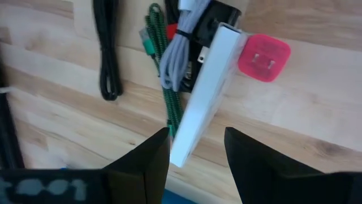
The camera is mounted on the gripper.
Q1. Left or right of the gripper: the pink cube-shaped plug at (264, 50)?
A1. right

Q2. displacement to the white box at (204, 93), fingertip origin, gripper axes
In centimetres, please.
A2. right by 0.5 centimetres / up by 1.8 centimetres / forward by 2.7 centimetres

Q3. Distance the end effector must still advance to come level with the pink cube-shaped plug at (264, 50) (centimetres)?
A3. 5.4 centimetres

